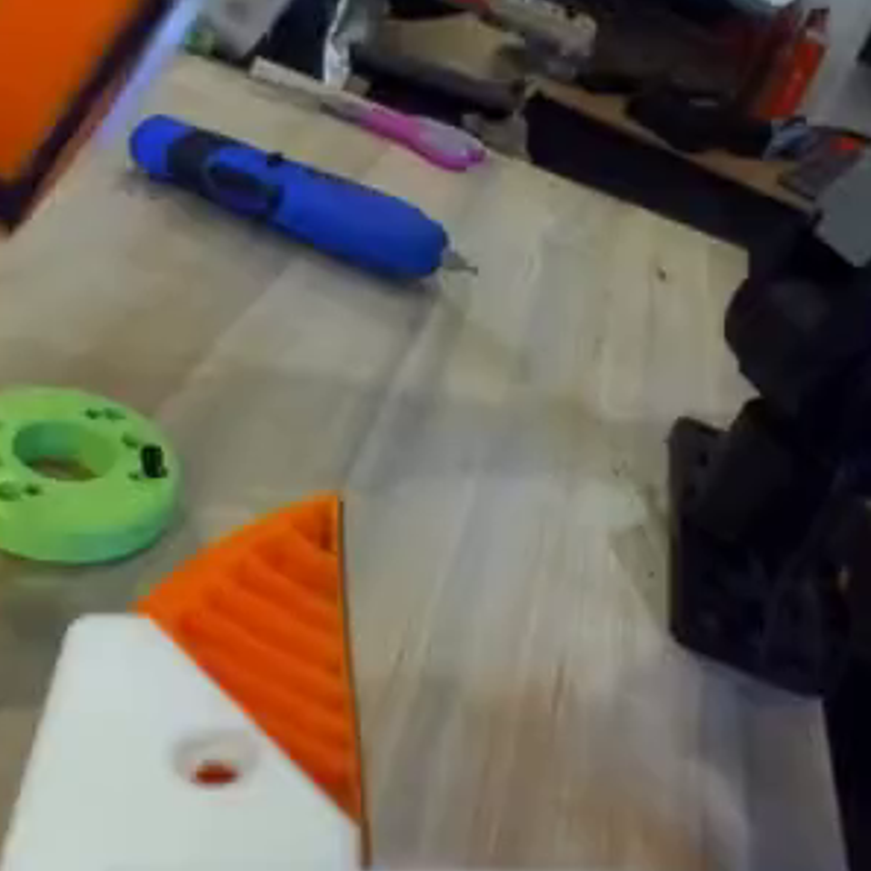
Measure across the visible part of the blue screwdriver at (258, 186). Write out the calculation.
Real size: about 22.8 cm
Opposite edges: (130, 139), (465, 264)
Size in pixels = sqrt((465 - 130)^2 + (264 - 139)^2) = 358 px
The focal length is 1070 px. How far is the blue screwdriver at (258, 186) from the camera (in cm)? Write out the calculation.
Depth = focal length * real size / size in pixels = 1070 * 22.8 / 358 = 68.1 cm
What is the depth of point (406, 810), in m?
0.340
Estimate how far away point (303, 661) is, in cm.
12.3
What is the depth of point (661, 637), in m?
0.454
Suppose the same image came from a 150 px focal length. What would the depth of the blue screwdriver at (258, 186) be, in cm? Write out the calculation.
Depth = focal length * real size / size in pixels = 150 * 22.8 / 358 = 9.6 cm
